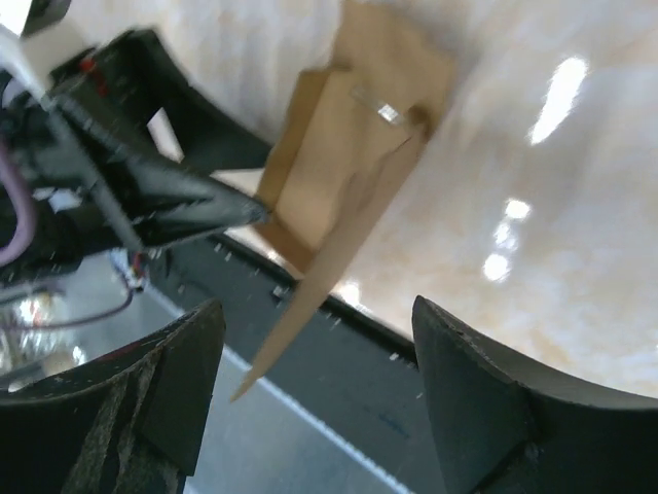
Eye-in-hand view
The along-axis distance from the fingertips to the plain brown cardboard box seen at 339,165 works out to 0.14 m.
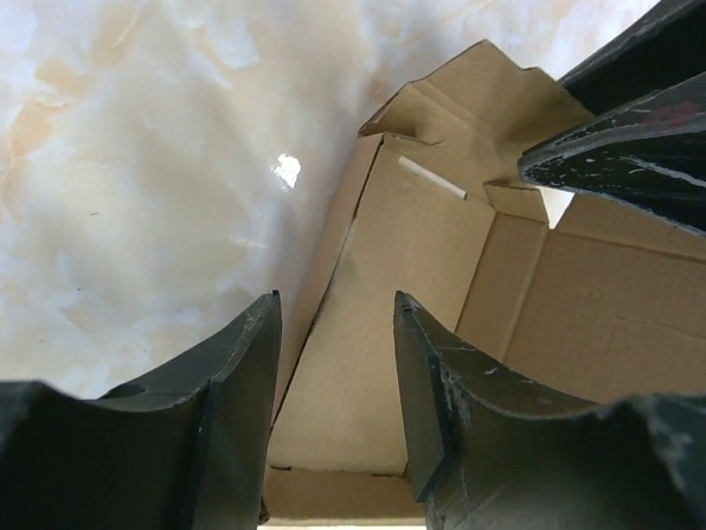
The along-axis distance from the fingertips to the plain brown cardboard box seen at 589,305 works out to 0.01 m.
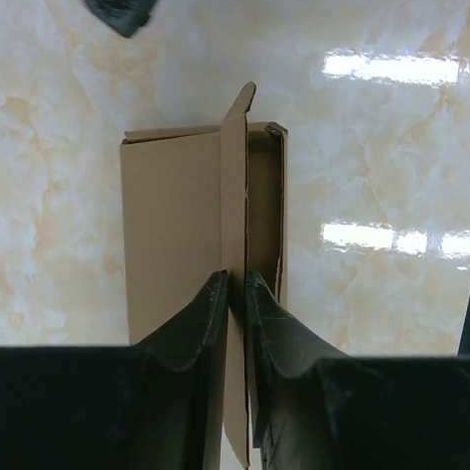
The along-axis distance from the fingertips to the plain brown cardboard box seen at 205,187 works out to 0.05 m.
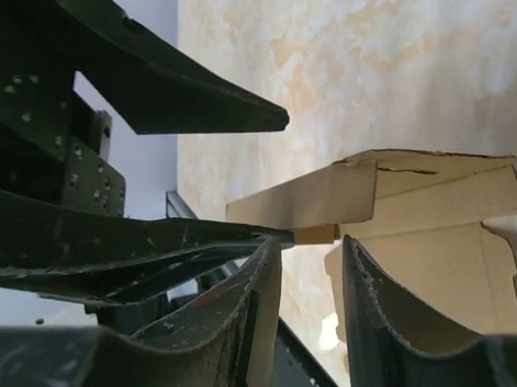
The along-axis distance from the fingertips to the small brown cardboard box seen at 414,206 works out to 0.07 m.
